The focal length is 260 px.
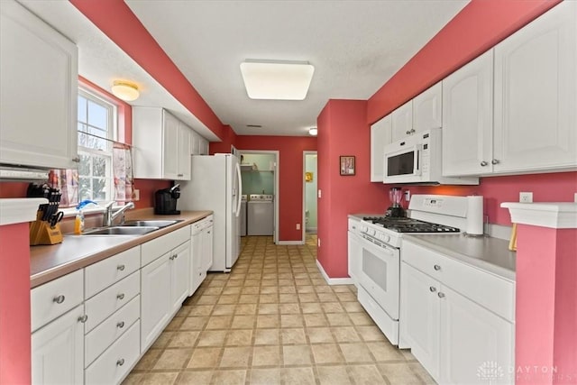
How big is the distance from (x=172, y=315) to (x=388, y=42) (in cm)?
292

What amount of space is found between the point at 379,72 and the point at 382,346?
246 centimetres

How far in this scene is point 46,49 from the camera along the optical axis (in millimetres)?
1304

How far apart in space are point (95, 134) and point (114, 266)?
5.04 feet

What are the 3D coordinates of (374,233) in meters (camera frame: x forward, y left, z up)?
(2.33, -0.78, -0.37)

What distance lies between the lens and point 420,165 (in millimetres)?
2104

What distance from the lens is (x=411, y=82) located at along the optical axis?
2.30 m

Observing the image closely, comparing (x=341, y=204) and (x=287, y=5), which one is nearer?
(x=287, y=5)

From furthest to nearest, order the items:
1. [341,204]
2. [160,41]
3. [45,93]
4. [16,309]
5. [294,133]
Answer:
1. [294,133]
2. [341,204]
3. [160,41]
4. [45,93]
5. [16,309]

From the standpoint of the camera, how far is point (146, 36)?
1.88m

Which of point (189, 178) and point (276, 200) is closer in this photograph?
point (189, 178)

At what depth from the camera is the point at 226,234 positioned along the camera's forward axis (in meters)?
3.74

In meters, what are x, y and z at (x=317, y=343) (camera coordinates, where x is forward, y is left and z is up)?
(2.02, -0.23, -1.18)

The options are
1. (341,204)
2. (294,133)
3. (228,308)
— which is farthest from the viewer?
(294,133)

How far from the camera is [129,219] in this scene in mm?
2670

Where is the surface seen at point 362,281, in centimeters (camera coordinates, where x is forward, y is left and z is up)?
(260, -75, -90)

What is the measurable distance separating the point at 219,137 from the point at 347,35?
121 inches

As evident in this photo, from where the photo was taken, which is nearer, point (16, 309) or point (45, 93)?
point (16, 309)

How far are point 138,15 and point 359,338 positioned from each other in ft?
9.38

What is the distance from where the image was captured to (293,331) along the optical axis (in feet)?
7.22

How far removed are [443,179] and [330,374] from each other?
1.61 m

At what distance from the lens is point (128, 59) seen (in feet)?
5.65

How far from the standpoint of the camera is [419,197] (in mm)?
2594
